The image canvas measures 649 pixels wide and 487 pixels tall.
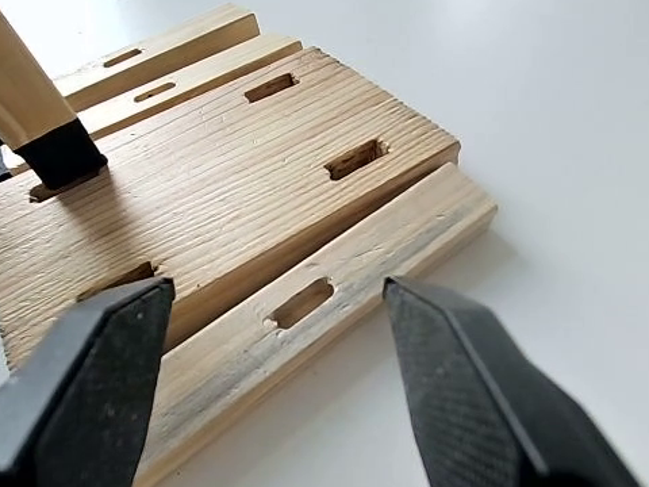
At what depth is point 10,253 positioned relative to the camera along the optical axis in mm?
167

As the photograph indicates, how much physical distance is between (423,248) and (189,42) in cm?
21.3

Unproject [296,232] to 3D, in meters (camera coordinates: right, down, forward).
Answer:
(-0.012, -0.005, 0.170)

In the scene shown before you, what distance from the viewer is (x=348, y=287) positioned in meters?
0.156

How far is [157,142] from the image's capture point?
20.9cm

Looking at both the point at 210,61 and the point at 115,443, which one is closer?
the point at 115,443

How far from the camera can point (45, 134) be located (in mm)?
172

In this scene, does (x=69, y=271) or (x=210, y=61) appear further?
(x=210, y=61)

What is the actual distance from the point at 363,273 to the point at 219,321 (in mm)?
57

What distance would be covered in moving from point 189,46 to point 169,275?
0.187m

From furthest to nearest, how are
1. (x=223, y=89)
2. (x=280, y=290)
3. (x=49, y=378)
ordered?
(x=223, y=89), (x=280, y=290), (x=49, y=378)

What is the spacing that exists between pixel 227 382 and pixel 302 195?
0.087 m

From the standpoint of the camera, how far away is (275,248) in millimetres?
165

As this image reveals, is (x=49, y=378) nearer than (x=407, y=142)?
Yes

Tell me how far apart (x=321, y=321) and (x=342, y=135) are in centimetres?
10.2

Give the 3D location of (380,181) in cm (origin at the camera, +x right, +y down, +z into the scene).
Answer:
(2.5, -2.7, 18.7)

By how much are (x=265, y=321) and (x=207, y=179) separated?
80 mm

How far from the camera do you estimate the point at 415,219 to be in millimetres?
177

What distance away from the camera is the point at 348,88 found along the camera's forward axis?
0.761 ft

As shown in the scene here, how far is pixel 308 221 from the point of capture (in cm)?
17.3

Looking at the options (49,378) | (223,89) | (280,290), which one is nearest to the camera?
(49,378)

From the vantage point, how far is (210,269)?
156mm

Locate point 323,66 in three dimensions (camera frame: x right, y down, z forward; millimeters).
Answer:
(-1, -103, 247)
